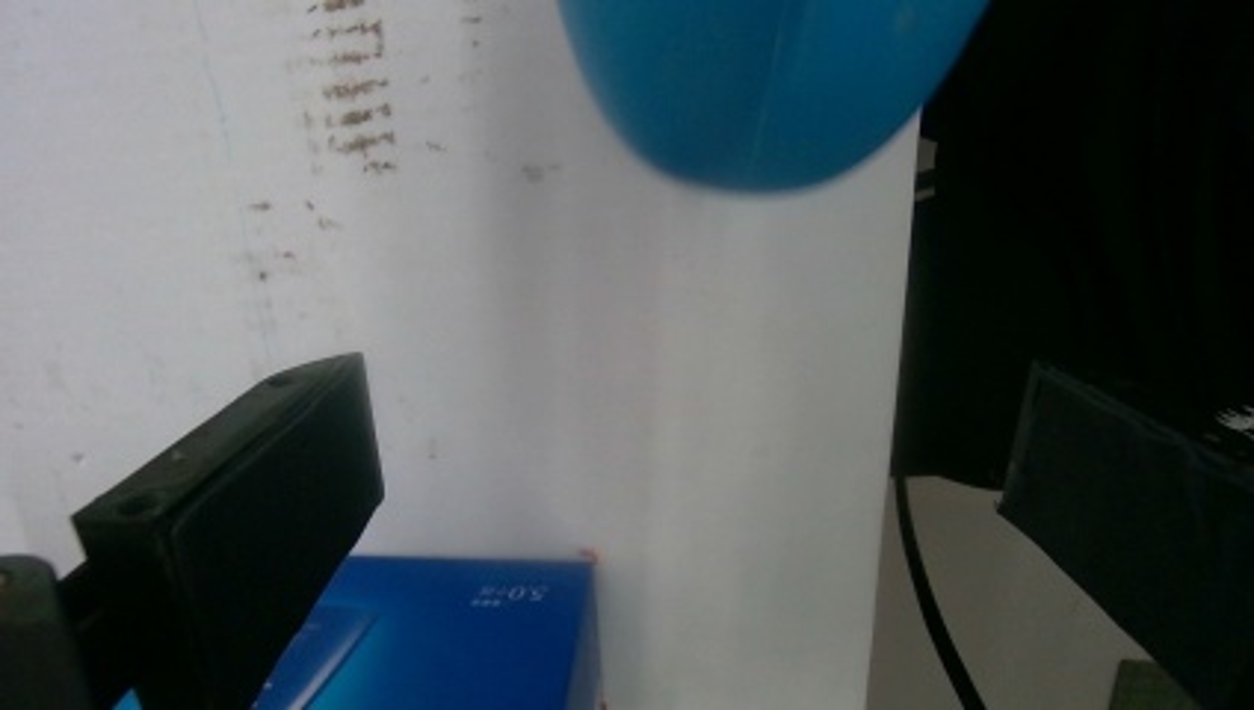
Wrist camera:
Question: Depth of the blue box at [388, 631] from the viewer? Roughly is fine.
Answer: 27 cm.

